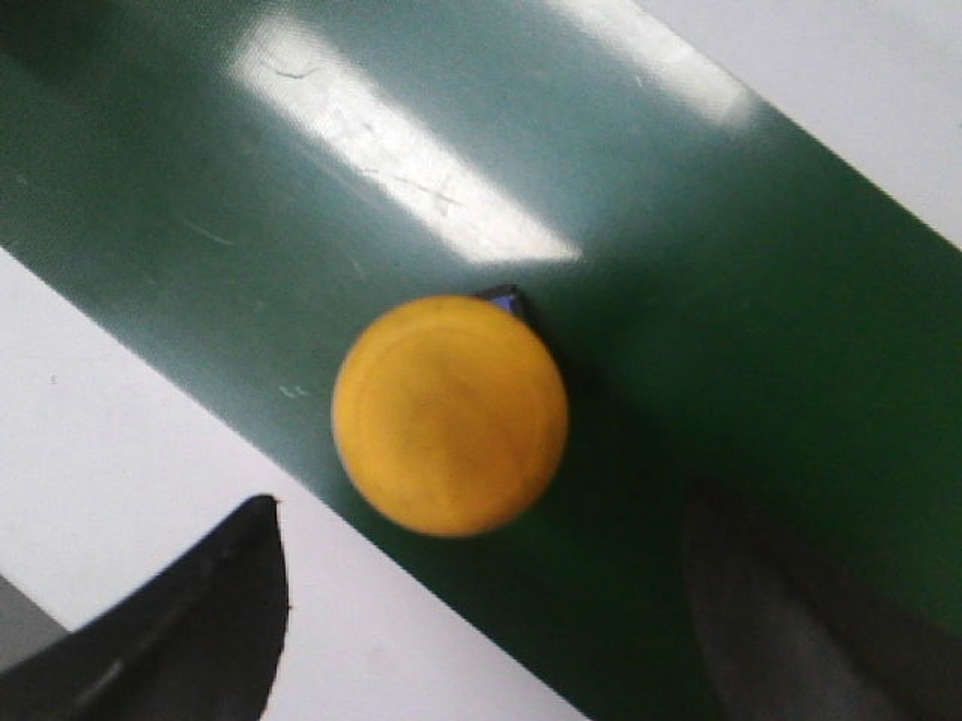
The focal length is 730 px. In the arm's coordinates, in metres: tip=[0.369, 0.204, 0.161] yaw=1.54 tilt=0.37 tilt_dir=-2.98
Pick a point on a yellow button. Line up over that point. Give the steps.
Yellow button: at (453, 413)
Going straight down, the gripper lands at: (491, 539)
Error right in the image ≈ -0.006 m
Error up in the image ≈ 0.021 m
Image right, in the arm's axes = (cos(yaw), sin(yaw)) = (cos(1.54), sin(1.54)) = (0.031, 1.000)
Image up, in the arm's axes = (-sin(yaw), cos(yaw)) = (-1.000, 0.031)
Move = error right × image right + error up × image up = -0.006 × (0.031, 1.000) + 0.021 × (-1.000, 0.031) = (-0.021, -0.005) m
Goal = tip + move = (0.369, 0.204) + (-0.021, -0.005) = (0.348, 0.199) m
Length of the move = √((-0.021)² + (-0.005)²) = 0.022 m
Lined up to begin with (within 0.02 m)? 0.022 ≥ 0.02, so no
